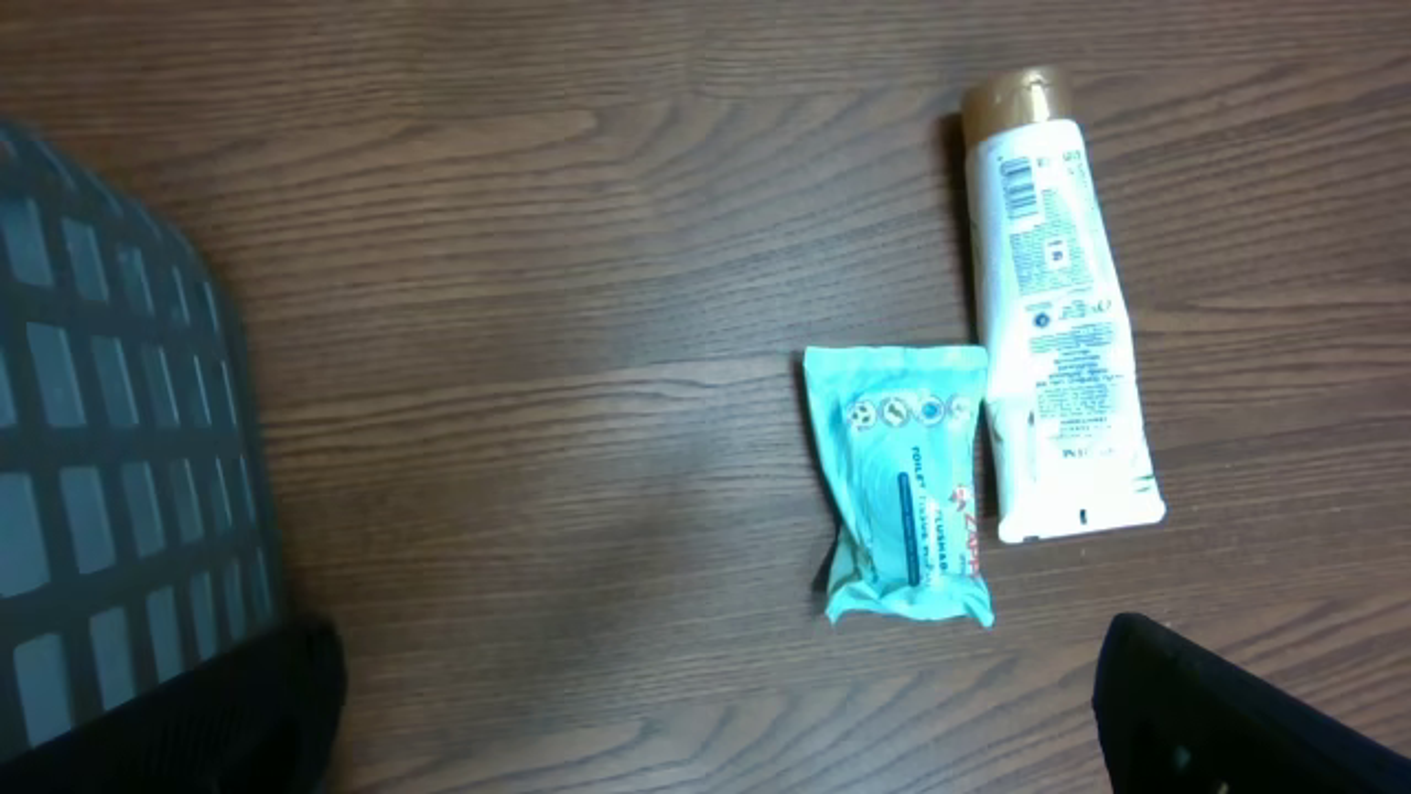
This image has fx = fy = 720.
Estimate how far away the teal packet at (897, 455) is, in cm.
32.4
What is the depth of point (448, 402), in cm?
32.3
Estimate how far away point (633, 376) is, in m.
0.333
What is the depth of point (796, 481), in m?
0.341
